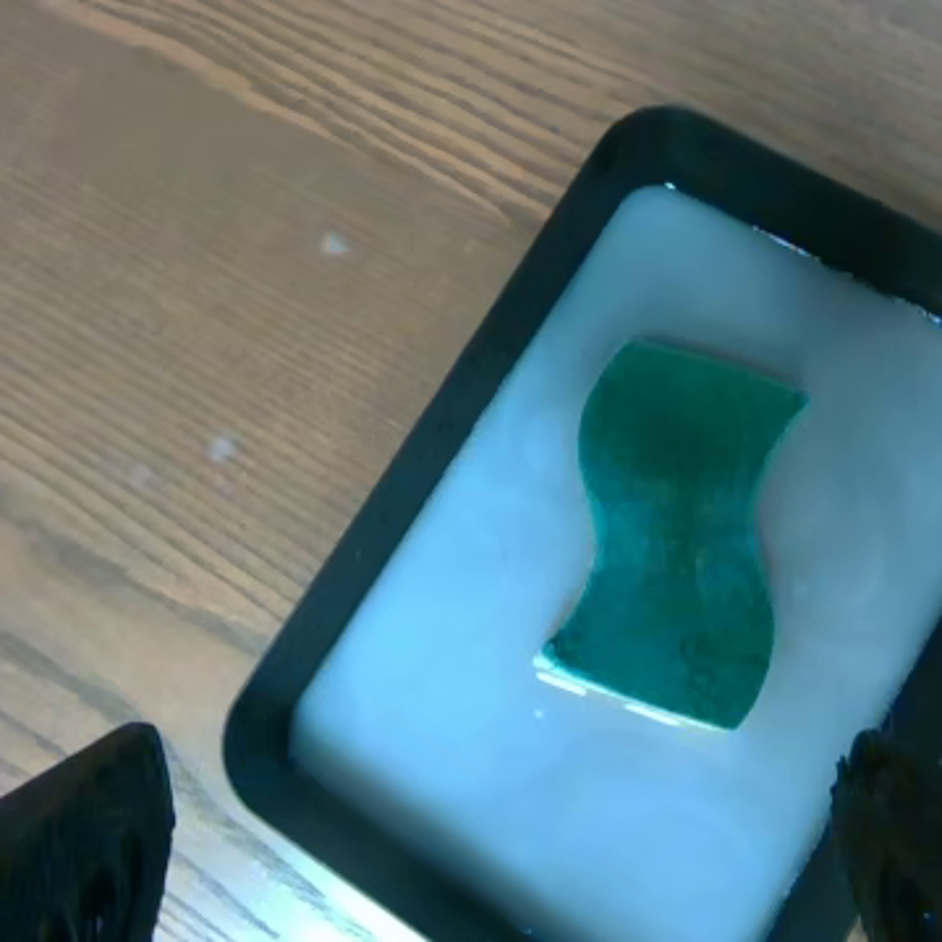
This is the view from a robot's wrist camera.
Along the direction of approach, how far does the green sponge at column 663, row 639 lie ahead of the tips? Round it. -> 14 cm
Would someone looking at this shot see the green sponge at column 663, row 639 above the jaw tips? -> Yes
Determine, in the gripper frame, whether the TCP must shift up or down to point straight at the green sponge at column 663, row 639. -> Down
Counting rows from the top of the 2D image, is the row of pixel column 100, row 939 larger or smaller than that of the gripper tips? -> Larger
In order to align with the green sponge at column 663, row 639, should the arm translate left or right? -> Right
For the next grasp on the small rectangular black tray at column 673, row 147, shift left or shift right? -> Right
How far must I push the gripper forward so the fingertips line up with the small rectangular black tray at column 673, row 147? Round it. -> 25 cm
